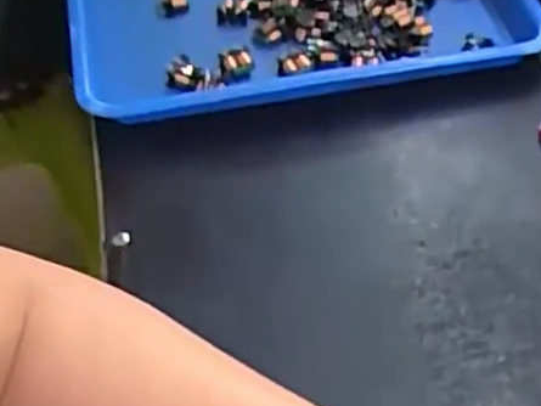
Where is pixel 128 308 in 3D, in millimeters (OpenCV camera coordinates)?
(-60, 45, 364)

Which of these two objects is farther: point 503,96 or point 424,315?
point 503,96

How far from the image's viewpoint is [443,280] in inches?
19.14

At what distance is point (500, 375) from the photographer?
43.8 centimetres

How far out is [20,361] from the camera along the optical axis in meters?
0.345

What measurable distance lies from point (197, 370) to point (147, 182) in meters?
0.221

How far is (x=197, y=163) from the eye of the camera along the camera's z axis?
1.837 feet

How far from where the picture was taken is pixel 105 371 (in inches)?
13.47

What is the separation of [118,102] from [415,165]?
7.76 inches

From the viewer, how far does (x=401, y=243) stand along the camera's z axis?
1.654 ft

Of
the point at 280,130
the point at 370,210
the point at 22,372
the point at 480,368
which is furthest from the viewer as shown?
the point at 280,130

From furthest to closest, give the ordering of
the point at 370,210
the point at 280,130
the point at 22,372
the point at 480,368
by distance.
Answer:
the point at 280,130
the point at 370,210
the point at 480,368
the point at 22,372

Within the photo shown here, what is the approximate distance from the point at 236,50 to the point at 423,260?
21.8 cm

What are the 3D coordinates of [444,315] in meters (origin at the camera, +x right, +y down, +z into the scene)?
(0.099, 0.064, 0.466)

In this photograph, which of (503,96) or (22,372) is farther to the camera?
(503,96)

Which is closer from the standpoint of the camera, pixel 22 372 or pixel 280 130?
pixel 22 372

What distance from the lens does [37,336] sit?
1.127ft

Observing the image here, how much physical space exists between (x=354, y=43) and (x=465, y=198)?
0.494ft

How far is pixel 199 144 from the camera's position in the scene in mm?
572

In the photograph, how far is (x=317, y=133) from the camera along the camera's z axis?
57.6 cm

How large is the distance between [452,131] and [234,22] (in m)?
0.190

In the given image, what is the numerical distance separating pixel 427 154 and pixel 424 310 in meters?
0.122

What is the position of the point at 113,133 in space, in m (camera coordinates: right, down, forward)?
(-0.101, -0.045, 0.569)
